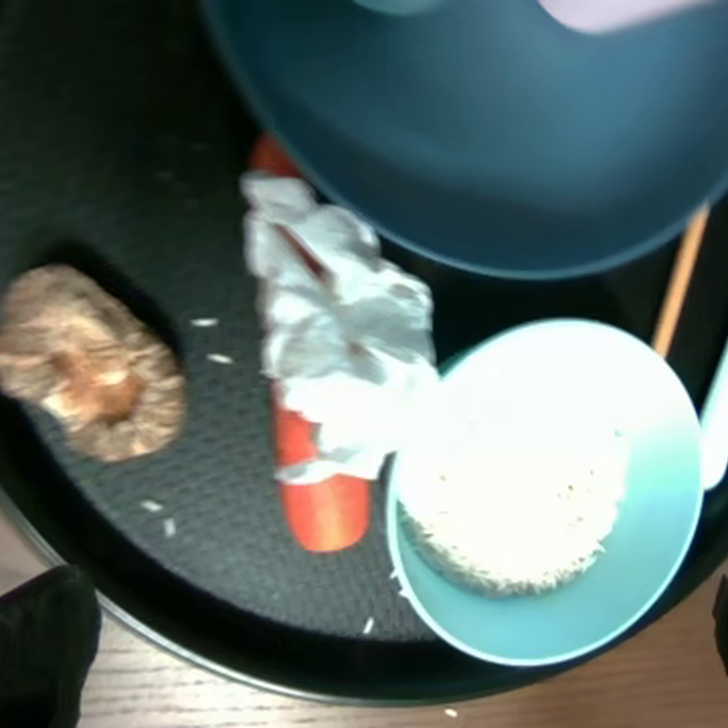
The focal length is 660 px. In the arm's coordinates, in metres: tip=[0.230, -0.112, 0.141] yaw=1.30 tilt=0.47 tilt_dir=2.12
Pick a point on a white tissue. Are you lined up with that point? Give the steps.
White tissue: at (348, 354)
Spot straight below the gripper: (279, 423)
Error right in the picture ~ 0.014 m
Error up in the picture ~ 0.026 m
Picture right, in the arm's axes = (cos(yaw), sin(yaw)) = (cos(1.30), sin(1.30)) = (0.267, 0.964)
Picture up, in the arm's axes = (-sin(yaw), cos(yaw)) = (-0.964, 0.267)
Move = error right * picture right + error up * picture up = 0.014 * (0.267, 0.964) + 0.026 * (-0.964, 0.267) = (-0.021, 0.020) m
New position = tip + move = (0.230, -0.112) + (-0.021, 0.020) = (0.209, -0.092) m
Distance to move = sqrt((-0.021)**2 + 0.020**2) = 0.029 m
Lined up (within 0.02 m)? 0.029 >= 0.02, so no
